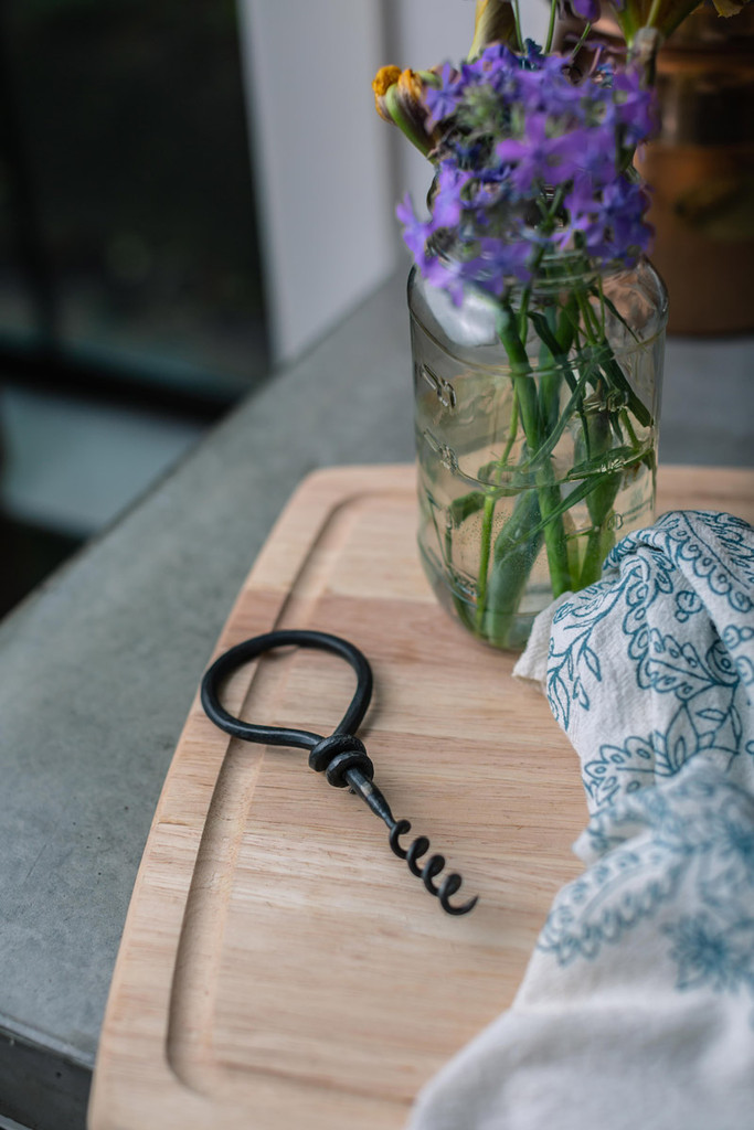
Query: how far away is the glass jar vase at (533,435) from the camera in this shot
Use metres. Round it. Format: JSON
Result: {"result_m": 0.57}
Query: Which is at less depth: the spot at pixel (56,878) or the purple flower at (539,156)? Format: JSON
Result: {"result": "purple flower at (539,156)"}
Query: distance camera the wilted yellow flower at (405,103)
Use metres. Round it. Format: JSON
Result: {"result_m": 0.53}
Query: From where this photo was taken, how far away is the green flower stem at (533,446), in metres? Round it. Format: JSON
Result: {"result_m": 0.58}
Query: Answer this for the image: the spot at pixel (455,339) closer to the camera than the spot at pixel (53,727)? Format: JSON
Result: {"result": true}
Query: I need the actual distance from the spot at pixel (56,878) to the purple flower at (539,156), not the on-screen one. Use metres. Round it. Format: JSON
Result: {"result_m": 0.32}
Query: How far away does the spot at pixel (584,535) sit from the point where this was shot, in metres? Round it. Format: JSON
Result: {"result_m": 0.62}
